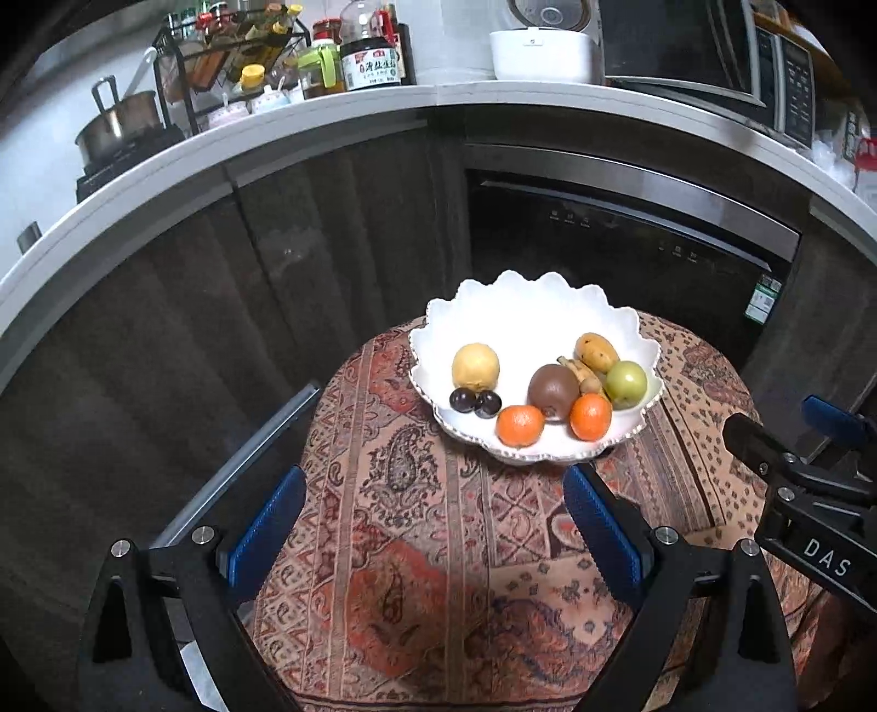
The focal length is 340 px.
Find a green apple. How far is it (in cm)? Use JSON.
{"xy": [626, 382], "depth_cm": 30.6}
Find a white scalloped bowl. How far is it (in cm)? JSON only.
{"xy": [527, 307], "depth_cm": 44.3}
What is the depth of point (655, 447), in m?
0.312
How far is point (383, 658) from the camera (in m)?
0.202
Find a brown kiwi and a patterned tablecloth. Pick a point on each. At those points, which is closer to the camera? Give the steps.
Brown kiwi: pixel (552, 390), depth ≈ 32.3 cm
Patterned tablecloth: pixel (417, 548), depth ≈ 27.4 cm
Depths: 27.4 < 32.3
Closer: patterned tablecloth
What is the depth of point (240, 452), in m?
0.429
